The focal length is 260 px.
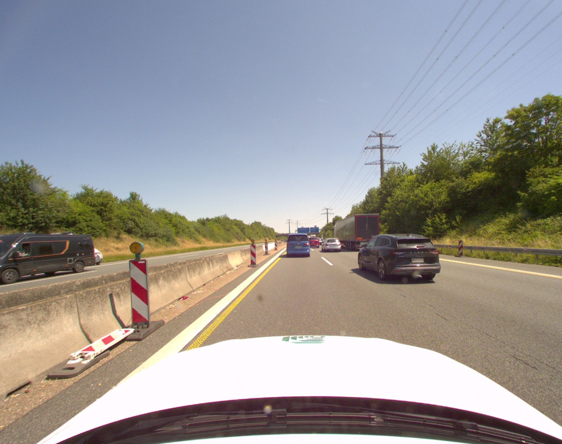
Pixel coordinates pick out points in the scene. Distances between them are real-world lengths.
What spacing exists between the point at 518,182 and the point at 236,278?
27.9m

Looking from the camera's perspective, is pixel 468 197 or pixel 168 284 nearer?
pixel 168 284

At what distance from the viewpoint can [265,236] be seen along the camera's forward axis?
81.5 feet

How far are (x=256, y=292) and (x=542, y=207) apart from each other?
22335 millimetres

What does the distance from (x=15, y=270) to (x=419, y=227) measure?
35.6 meters

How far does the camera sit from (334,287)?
7.78 m

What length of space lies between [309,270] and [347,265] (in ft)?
9.63

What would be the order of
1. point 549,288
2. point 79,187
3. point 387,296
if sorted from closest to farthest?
point 387,296 < point 549,288 < point 79,187

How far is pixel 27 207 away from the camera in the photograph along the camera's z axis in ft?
99.6

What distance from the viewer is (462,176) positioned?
31675 mm

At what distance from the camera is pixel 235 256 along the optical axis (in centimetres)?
1556

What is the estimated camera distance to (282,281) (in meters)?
9.18

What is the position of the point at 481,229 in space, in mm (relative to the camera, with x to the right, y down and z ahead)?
(17849, 679, 22167)

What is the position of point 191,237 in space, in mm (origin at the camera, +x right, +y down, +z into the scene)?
(-21896, 3983, 67618)

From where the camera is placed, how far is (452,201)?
29.5 metres

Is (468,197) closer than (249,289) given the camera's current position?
No

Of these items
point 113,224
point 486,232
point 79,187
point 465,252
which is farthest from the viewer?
point 113,224

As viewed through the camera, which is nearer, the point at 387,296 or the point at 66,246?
the point at 387,296

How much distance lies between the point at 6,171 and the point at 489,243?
44.4 metres

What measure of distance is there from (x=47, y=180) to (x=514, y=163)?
49260 mm

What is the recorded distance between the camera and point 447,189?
31070mm

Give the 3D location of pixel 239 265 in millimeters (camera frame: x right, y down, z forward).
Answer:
(-2277, 2458, 15138)

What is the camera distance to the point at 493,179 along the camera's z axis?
2545 cm
